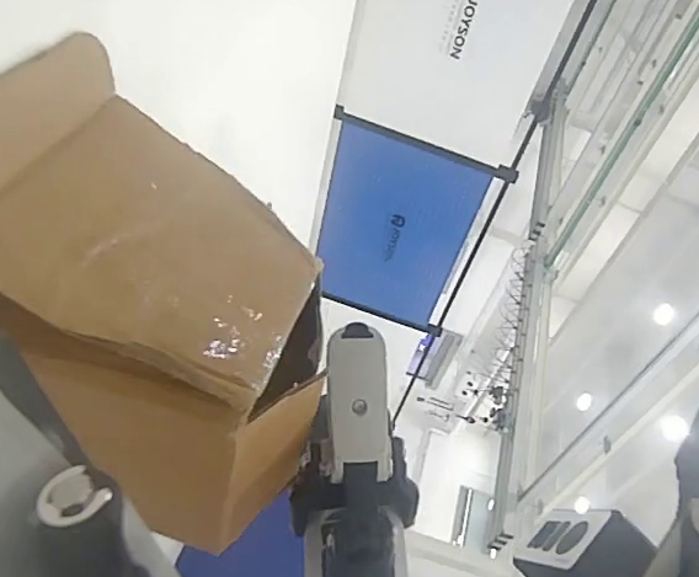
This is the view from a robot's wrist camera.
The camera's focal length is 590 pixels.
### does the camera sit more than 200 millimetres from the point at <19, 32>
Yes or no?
no

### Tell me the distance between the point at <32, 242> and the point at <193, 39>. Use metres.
It's about 0.137 metres.

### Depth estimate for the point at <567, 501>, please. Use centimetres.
It's roughly 588.5 centimetres from the lens.

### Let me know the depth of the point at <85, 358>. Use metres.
The camera is 0.146 metres from the point at <85, 358>.

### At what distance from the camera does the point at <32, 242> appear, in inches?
The depth is 5.6 inches.

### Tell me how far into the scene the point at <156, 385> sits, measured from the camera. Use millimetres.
Depth: 145 millimetres.

